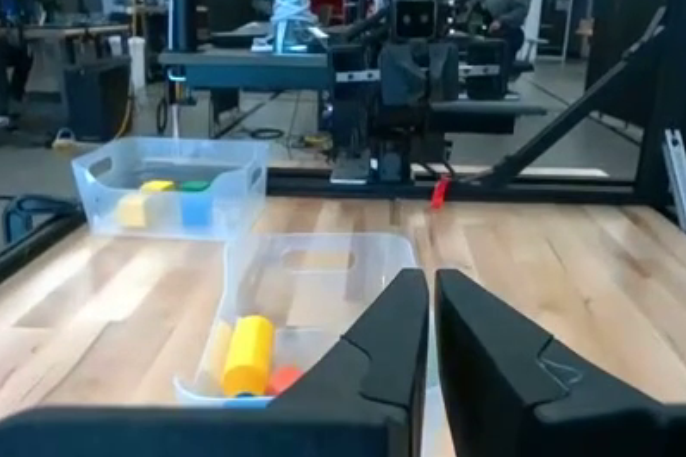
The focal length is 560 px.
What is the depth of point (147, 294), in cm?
49.7
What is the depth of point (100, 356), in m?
0.406
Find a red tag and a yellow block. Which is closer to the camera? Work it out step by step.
Red tag: at (442, 181), depth ≈ 75.4 cm
Yellow block: at (247, 368), depth ≈ 35.3 cm
Comparison: 35.3 < 75.4
Closer: yellow block
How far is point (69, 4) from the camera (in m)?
4.532
